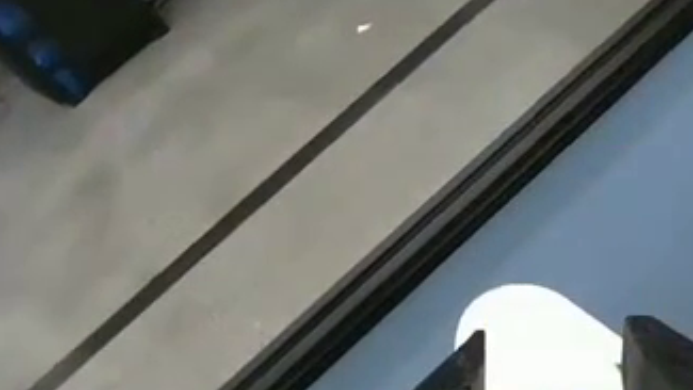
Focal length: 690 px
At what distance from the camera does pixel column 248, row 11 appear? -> About 233.1 cm.
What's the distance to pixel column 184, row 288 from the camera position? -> Pixel column 184, row 288 sits about 167.5 cm away.
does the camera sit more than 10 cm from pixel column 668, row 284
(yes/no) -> Yes
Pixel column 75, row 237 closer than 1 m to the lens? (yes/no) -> No
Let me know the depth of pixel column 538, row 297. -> Pixel column 538, row 297 sits about 19.7 cm away.
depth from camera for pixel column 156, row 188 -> 198.1 cm from the camera.
